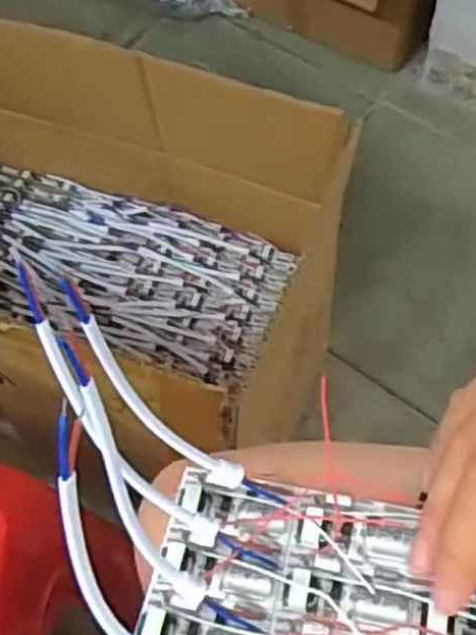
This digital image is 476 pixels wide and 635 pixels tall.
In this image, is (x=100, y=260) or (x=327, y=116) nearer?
(x=327, y=116)

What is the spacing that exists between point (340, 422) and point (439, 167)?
0.435 meters

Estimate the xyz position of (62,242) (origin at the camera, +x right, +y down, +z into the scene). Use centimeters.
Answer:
(-19.5, -8.5, 87.6)

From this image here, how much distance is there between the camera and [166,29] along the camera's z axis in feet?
4.291

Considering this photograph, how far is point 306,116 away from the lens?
66.3cm

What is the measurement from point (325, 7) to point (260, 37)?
0.174m

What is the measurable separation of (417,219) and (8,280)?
0.573m

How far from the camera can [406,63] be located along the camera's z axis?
1232 millimetres

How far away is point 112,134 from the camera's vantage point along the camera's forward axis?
819 mm

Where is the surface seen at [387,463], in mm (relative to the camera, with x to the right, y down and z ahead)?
(69, 67, 365)

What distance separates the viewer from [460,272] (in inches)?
42.33

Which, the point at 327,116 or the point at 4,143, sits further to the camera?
the point at 4,143

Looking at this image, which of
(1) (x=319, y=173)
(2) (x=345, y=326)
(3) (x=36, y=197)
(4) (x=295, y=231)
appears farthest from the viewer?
(2) (x=345, y=326)

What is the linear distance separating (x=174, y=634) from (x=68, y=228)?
0.632 metres

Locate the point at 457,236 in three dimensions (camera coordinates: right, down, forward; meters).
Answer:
(0.309, -0.114, 1.100)

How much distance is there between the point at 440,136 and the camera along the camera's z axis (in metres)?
1.179

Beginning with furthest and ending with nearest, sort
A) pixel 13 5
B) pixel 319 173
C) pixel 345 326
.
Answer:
pixel 13 5
pixel 345 326
pixel 319 173

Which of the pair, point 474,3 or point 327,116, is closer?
point 327,116

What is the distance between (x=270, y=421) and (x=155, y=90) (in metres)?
0.337

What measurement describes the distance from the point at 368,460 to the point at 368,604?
0.073 meters

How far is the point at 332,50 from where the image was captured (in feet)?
4.098

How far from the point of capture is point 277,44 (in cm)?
129.2

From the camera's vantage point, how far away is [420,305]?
1.049 metres
